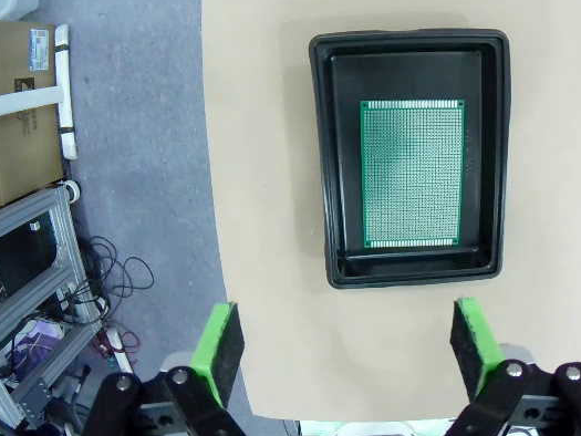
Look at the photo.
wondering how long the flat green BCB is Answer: 0.119 meters
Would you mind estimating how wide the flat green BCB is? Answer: 0.081 meters
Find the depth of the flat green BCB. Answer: 0.309 meters
